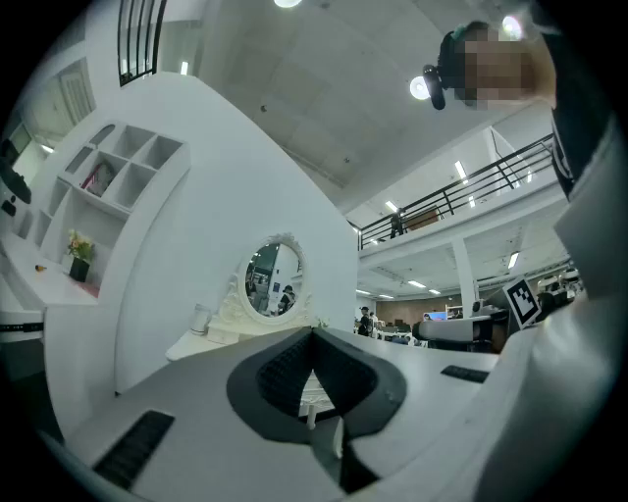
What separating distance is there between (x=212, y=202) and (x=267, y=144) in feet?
3.30

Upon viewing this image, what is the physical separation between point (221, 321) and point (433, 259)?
4.41 meters

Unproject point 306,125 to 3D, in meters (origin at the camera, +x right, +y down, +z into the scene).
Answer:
(-0.200, -3.796, 3.709)

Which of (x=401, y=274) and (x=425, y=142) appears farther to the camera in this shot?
(x=401, y=274)

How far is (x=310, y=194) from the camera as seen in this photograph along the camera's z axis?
1.59 meters

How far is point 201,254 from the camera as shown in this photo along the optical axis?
875 millimetres

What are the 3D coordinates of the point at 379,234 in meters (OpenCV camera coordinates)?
(2.009, -0.476, 4.260)

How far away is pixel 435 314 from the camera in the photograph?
17.521 feet

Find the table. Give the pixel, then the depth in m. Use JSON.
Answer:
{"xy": [211, 338], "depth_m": 0.645}

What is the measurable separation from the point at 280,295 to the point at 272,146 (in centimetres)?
163.5

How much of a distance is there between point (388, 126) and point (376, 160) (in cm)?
122.6

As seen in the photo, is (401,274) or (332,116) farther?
(401,274)

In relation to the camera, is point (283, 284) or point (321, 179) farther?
point (321, 179)

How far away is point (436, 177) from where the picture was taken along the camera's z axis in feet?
12.35

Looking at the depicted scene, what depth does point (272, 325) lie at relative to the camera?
94.2cm

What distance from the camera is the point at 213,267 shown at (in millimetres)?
900

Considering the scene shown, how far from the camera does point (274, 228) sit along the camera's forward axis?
4.048 ft

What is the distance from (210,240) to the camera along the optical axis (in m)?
0.93
